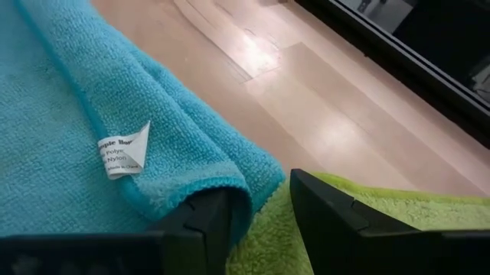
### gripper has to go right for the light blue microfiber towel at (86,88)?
no

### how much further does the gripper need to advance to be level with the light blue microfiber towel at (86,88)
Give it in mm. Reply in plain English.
Projected onto the approach axis, the distance from the fingertips to the light blue microfiber towel at (86,88) comes to 13 mm.

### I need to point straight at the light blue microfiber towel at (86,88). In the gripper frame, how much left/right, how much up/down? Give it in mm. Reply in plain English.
The in-plane displacement from the gripper axis to the light blue microfiber towel at (86,88) amounts to 80 mm to the left and 37 mm up.

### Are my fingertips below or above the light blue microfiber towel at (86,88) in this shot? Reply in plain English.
In the shot, the fingertips are below the light blue microfiber towel at (86,88).

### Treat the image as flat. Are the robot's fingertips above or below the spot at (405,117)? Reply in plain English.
In the image, the robot's fingertips are below the spot at (405,117).

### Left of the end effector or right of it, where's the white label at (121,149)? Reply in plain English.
The side of the gripper that the white label at (121,149) is on is the left.

